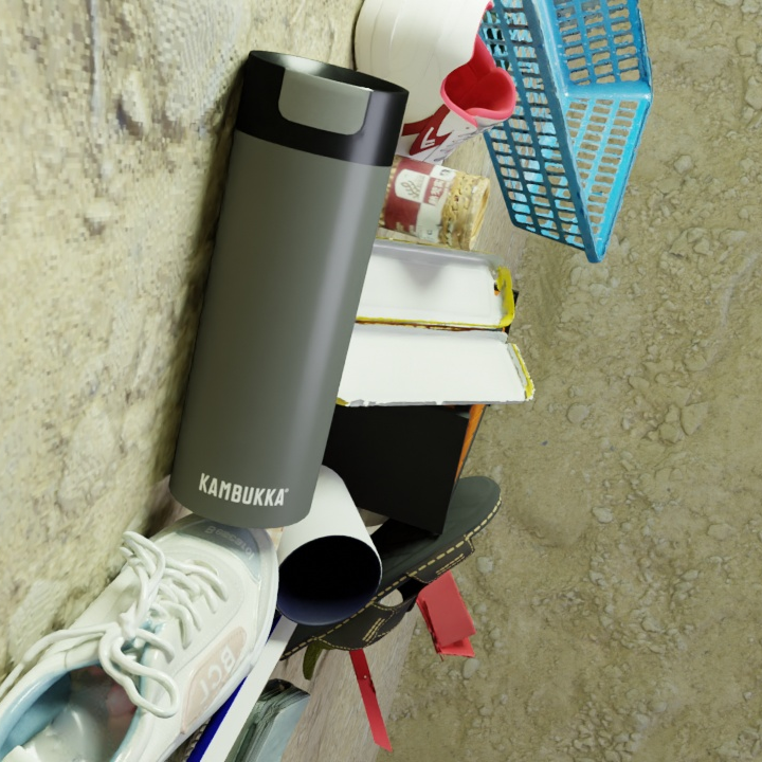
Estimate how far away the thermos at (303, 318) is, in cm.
52.0
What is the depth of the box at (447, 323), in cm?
71.6
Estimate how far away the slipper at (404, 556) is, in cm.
89.1
